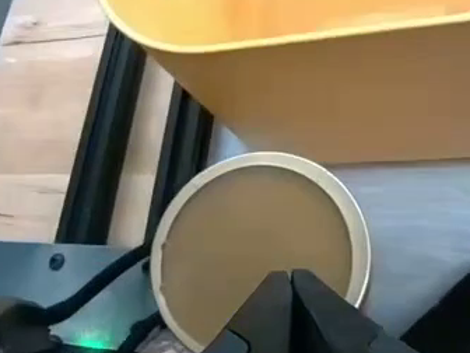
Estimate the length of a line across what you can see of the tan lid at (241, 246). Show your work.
Actual span: about 6.5 cm
Edges: (151, 274), (359, 212)
Apparent span = sqrt((359 - 151)^2 + (274 - 212)^2) = 217 px
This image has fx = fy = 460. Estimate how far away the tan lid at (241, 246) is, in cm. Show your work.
Depth = focal length * actual span / apparent span = 460 * 6.5 / 217 = 13.8 cm
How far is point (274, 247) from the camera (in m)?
0.131
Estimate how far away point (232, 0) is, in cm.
27.9
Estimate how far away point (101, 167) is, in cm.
26.2
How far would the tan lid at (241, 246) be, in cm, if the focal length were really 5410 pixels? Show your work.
Depth = focal length * actual span / apparent span = 5410 * 6.5 / 217 = 162.1 cm
